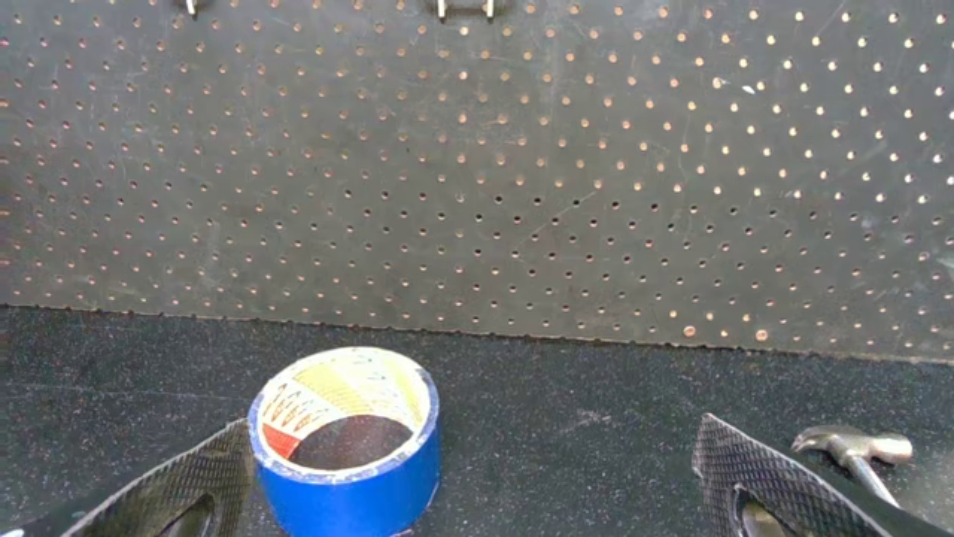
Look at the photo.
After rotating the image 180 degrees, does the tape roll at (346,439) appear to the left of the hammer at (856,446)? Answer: no
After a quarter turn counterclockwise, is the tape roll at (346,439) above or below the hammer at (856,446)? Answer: below
